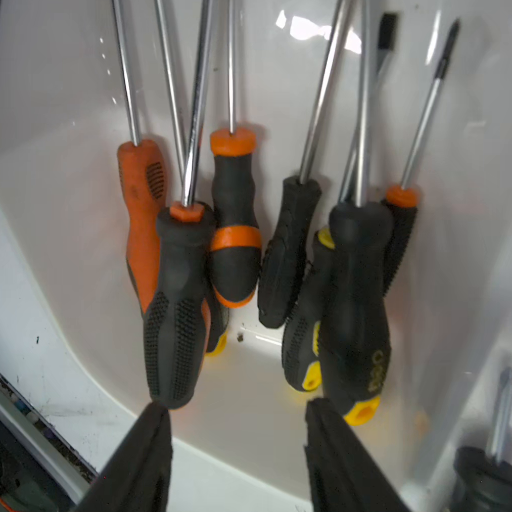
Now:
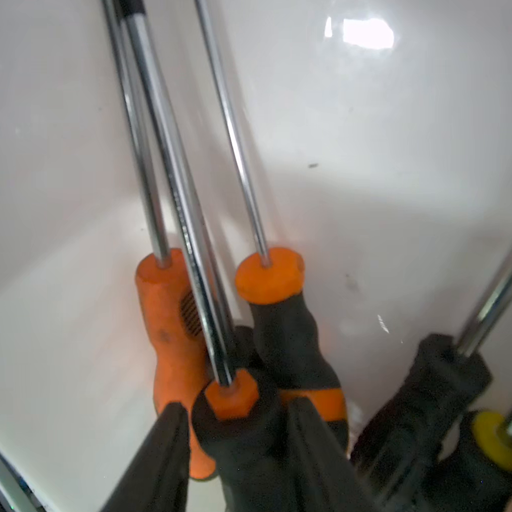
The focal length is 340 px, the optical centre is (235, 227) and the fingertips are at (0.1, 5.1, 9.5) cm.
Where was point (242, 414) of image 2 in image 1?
[194, 221]
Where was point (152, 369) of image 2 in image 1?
[125, 230]
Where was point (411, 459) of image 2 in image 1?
[283, 255]
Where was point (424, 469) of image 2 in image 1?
[294, 268]
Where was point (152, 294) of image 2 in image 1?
[128, 159]
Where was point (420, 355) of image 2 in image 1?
[284, 188]
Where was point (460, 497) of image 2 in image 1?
[316, 281]
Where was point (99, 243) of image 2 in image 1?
[86, 135]
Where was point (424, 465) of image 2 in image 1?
[293, 264]
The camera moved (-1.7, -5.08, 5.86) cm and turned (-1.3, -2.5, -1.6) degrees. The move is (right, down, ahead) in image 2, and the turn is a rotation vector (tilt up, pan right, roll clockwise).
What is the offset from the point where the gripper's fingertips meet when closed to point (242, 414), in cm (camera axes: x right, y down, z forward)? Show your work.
In image 1: (194, 221)
Lens distortion: small
With the camera's turn undone = (194, 221) rotated by (1.3, 2.5, 1.6) degrees = (209, 212)
Parallax in y = 212 - 414 = -202 px
Pixels from centre = 212 - 227 = -15 px
Depth = (focal length * move down - pixels from centre * move ahead) / parallax = (340 * (-5.08) - (-15) * 5.86) / (-202) = (-1727.2 - (-87.9)) / (-202) = -1639.3 / (-202) = 8.1 cm
Right of the camera: about 0.2 cm
Down from the camera: about 4.2 cm
Offset = (right, down, depth) - fingertips = (0.2, 4.2, 8.1) - (0.1, 5.1, 9.5) = (0.1, -0.9, -1.4) cm
Between the fingers? maybe
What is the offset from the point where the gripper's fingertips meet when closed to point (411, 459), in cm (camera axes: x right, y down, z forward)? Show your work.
In image 1: (283, 255)
Lens distortion: small
With the camera's turn undone = (283, 255) rotated by (1.3, 2.5, 1.6) degrees = (297, 249)
Parallax in y = 249 - 459 = -210 px
Pixels from centre = 249 - 227 = 22 px
Depth = (focal length * move down - pixels from centre * move ahead) / parallax = (340 * (-5.08) - 22 * 5.86) / (-210) = (-1727.2 - 128.92) / (-210) = -1856.12 / (-210) = 8.8 cm
Right of the camera: about 4.6 cm
Down from the camera: about 5.6 cm
Offset = (right, down, depth) - fingertips = (4.6, 5.6, 8.8) - (0.1, 5.1, 9.5) = (4.5, 0.5, -0.7) cm
Between the fingers? maybe
